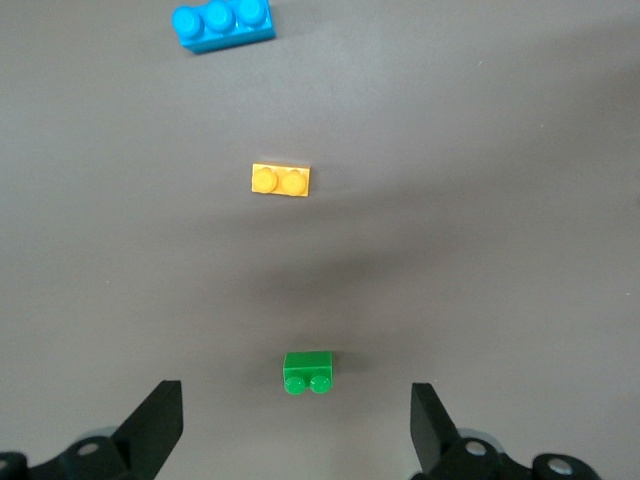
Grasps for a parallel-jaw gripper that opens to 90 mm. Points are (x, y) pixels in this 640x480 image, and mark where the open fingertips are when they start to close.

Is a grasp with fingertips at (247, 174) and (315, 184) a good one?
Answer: Yes

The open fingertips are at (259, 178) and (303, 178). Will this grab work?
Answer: No

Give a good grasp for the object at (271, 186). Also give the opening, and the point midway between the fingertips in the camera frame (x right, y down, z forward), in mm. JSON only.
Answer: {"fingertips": [[280, 200], [283, 156]], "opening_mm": 50, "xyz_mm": [-48, -76, 447]}

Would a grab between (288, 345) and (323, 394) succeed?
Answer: Yes

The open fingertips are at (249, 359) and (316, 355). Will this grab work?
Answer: No

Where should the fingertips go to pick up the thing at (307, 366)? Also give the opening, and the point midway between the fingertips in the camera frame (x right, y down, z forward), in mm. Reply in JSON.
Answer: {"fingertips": [[279, 364], [336, 372]], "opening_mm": 77, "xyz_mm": [-20, 164, 512]}

